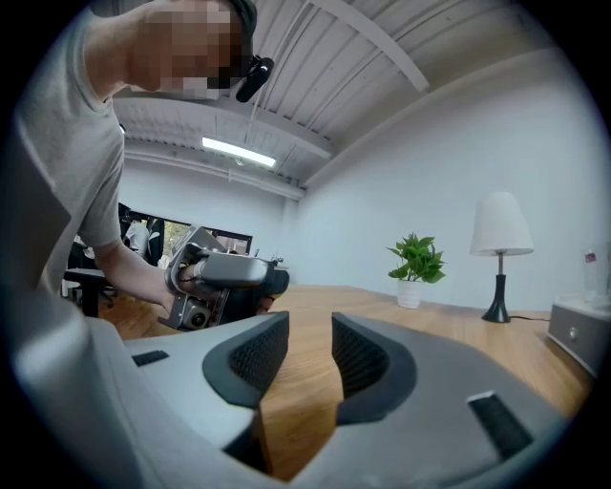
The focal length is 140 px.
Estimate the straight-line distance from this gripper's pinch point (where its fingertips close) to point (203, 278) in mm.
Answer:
108

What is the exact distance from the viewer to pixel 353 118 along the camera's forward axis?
1.700m

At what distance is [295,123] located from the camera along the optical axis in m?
1.880

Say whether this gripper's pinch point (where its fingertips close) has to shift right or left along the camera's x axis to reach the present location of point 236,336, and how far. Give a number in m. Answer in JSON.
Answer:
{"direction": "left", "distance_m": 0.030}

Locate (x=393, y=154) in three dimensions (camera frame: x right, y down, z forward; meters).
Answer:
(0.944, -0.943, 1.277)

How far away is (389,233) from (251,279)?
1412 mm

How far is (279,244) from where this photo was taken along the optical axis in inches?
128.04

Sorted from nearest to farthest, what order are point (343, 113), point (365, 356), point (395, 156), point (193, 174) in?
point (365, 356) → point (395, 156) → point (343, 113) → point (193, 174)

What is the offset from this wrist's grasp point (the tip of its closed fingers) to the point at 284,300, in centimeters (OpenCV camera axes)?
(-6.0, 13.1, 32.4)

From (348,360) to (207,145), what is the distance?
2.667 metres

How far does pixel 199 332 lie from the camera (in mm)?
61

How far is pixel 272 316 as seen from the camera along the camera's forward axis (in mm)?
98

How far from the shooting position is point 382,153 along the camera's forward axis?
4.630 feet

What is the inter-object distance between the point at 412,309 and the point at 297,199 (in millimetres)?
3200

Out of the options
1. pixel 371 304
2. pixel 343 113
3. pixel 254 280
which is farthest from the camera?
pixel 343 113

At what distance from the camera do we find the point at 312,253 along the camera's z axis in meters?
2.354

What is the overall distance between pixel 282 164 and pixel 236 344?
334.3 centimetres

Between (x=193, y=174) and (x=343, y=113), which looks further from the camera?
(x=193, y=174)

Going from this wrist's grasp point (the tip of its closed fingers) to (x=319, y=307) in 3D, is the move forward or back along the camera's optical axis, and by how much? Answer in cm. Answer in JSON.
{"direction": "forward", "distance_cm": 30.1}

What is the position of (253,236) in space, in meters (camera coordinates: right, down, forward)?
(-1.178, -0.116, 3.108)

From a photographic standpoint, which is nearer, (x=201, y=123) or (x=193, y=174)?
(x=201, y=123)

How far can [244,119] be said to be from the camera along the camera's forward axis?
155.9 cm

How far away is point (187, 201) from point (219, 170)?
0.952 m

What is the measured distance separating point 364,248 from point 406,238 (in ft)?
1.542

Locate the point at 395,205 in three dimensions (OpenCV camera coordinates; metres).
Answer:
(0.851, -0.340, 1.224)

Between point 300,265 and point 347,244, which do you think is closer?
point 347,244

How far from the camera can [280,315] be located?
0.330ft
